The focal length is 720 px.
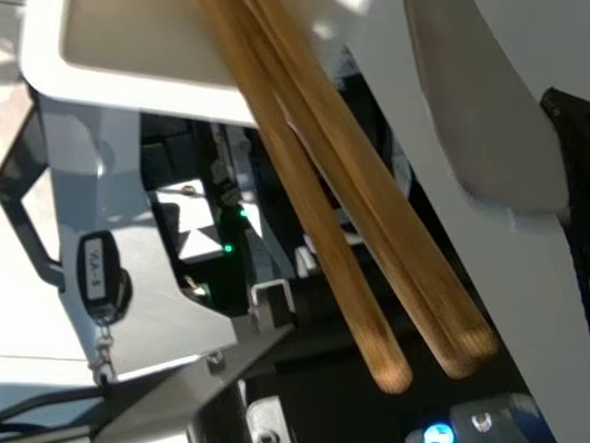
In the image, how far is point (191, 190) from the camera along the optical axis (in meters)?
0.70

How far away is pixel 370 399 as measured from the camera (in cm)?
38.0

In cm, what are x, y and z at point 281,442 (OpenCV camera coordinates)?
(-0.9, 11.0, 37.3)

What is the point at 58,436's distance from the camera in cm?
37.9

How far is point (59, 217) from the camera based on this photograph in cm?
68.1

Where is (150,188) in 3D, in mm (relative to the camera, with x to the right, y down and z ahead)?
(-141, -32, 676)

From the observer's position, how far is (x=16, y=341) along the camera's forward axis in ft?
3.79

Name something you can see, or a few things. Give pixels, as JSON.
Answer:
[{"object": "white utensil caddy", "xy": [120, 53]}, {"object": "silver fork handle", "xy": [453, 76]}]

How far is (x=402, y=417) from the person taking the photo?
380 mm

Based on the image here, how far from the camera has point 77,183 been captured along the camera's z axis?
0.64 meters

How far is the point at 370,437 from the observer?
374 millimetres
